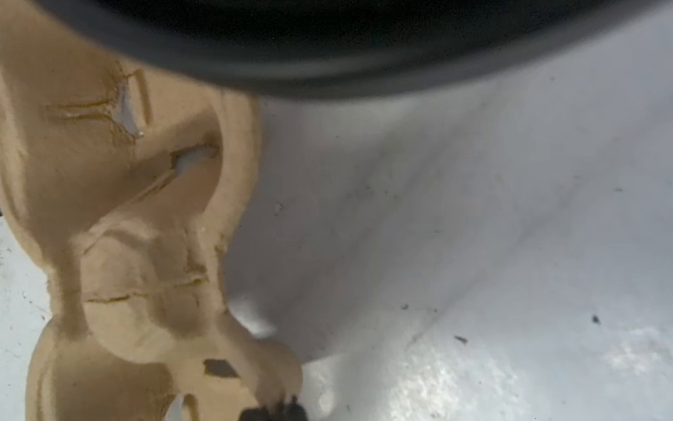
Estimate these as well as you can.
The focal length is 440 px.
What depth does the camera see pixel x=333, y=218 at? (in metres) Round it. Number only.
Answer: 0.14
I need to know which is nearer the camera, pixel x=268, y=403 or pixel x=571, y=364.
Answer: pixel x=268, y=403
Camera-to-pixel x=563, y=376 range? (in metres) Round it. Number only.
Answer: 0.14
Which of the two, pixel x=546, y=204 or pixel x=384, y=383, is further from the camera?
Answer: pixel x=384, y=383
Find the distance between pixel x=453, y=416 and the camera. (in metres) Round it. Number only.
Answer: 0.15
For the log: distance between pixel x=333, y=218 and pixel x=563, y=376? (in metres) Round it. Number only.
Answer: 0.08
